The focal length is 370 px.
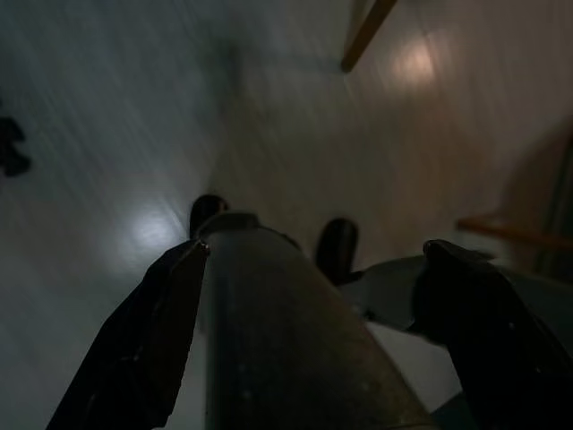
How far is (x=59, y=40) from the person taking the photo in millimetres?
486

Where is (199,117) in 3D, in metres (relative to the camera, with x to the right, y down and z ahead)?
(-0.140, -0.149, 0.565)

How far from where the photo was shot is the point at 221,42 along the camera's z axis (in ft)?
1.81

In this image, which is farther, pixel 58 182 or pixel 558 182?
pixel 558 182

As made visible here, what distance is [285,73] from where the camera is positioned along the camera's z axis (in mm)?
587

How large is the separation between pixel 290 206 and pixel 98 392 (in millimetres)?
561

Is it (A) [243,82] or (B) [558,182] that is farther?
(B) [558,182]

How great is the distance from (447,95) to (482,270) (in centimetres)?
69.5

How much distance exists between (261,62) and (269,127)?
10.2 cm

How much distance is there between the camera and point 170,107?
1.808 ft

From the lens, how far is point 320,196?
63.4cm

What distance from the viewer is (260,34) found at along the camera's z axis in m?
0.57

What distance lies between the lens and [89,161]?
1.749ft

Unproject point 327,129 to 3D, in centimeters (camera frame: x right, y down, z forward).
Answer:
(6.5, -14.5, 62.4)

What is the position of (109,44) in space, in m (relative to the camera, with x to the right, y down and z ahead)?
(-0.250, -0.236, 0.505)

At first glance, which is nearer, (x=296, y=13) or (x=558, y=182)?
(x=296, y=13)

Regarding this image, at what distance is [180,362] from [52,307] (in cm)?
57.6

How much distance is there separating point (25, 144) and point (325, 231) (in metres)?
0.47

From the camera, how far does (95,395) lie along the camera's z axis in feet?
0.20

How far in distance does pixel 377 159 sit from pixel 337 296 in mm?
544

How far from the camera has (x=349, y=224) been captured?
0.64 metres
